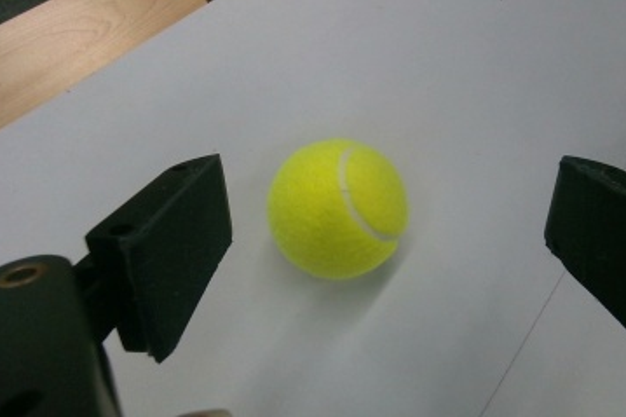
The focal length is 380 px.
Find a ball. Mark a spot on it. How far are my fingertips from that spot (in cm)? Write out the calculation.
Where the fingertips would meet: pixel (381, 191), depth ≈ 10.8 cm
Ball: pixel (339, 208), depth ≈ 15.1 cm
Ahead = object depth - fingertip depth = 15.1 - 10.8 = 4.3 cm
Right of the fingertips ≈ -1.5 cm
Down from the fingertips ≈ 0.5 cm
Distance = sqrt(ahead^2 + right^2 + down^2) = sqrt(4.3^2 + (-1.5)^2 + 0.5^2) = 4.6 cm
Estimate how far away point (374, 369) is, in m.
0.187
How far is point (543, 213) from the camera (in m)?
0.236
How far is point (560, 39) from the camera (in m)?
0.303
